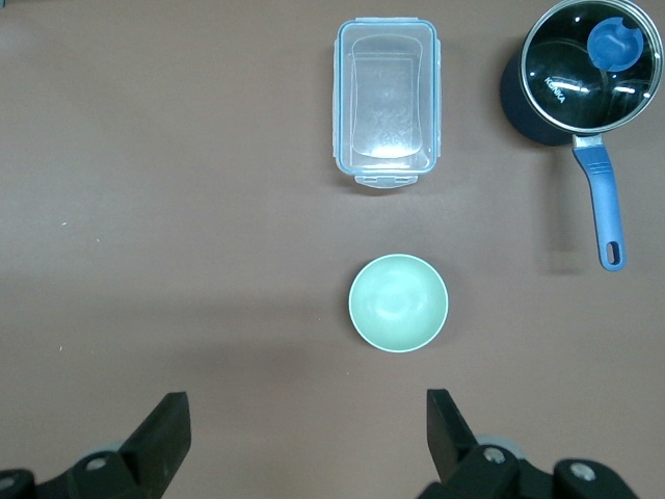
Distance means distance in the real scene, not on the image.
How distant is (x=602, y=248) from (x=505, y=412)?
27.2 centimetres

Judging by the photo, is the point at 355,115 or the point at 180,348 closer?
the point at 355,115

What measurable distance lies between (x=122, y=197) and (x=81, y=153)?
0.300ft

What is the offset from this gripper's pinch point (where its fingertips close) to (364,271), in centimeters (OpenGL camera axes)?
(5.1, 3.1, -39.7)

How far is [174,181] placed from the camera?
1.971ft

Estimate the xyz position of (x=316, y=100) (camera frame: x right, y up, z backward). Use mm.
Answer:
(-28, 222, -592)

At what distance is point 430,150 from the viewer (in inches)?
20.93

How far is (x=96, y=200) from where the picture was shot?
0.60 metres

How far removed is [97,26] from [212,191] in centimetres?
30.6

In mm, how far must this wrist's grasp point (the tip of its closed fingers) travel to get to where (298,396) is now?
466

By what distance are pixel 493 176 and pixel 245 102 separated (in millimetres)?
380

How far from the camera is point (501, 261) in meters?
0.59

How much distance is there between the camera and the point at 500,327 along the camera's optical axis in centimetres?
58.9

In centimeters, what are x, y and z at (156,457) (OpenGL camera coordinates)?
(-5.4, -6.3, -12.1)

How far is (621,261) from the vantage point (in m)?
0.49

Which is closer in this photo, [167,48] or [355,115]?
[355,115]

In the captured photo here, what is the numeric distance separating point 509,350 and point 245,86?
55.2 cm

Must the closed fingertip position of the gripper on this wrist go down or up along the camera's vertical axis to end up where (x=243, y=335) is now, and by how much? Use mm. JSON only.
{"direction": "down", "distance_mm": 66}

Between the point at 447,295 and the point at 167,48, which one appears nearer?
the point at 447,295

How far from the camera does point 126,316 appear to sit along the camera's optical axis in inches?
23.88

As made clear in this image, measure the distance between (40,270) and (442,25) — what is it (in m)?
0.71

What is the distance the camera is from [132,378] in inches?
23.91

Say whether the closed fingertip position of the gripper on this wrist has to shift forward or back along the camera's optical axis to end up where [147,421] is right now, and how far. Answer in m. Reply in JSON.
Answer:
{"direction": "back", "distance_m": 0.038}

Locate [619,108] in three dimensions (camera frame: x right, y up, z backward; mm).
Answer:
(367, 184, -513)

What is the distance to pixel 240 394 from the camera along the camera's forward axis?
1.976 feet
